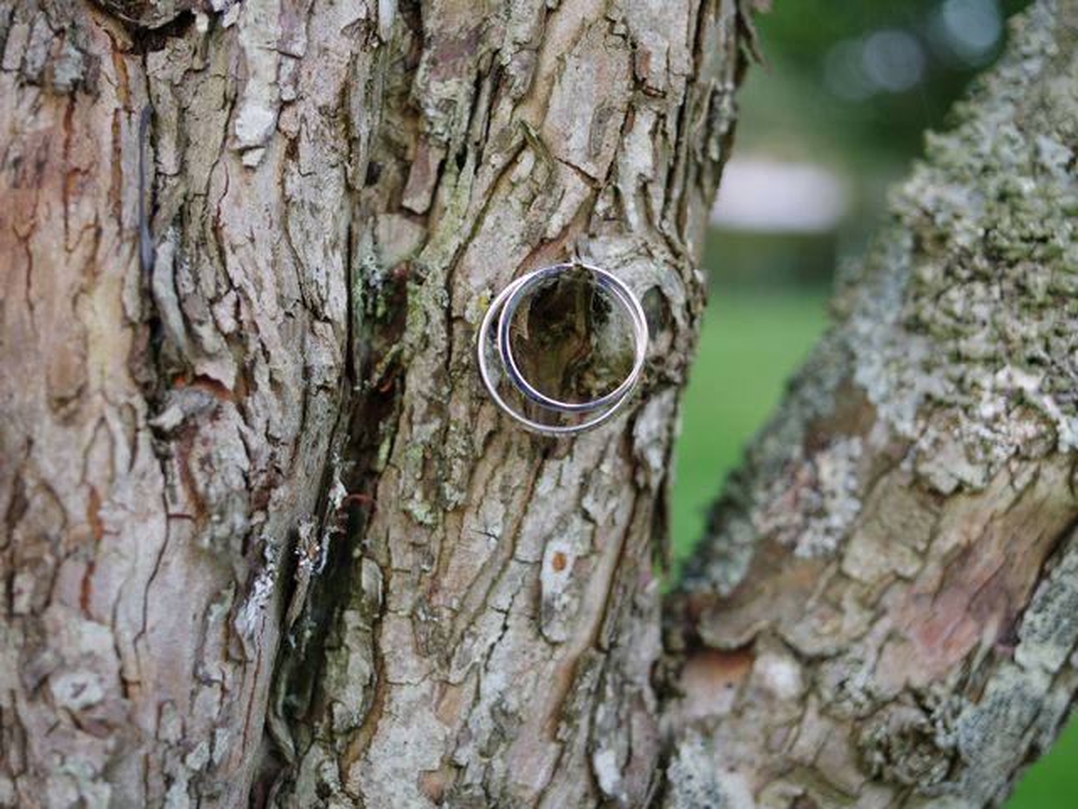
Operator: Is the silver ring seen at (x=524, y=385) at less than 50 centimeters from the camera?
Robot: Yes
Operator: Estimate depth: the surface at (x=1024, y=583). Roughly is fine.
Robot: Roughly 22 centimeters
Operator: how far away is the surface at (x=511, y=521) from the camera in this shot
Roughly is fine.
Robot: Roughly 21 centimeters
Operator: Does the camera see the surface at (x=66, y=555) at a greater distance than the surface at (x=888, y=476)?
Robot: No
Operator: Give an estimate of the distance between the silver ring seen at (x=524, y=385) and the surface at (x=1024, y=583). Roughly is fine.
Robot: Roughly 8 centimeters
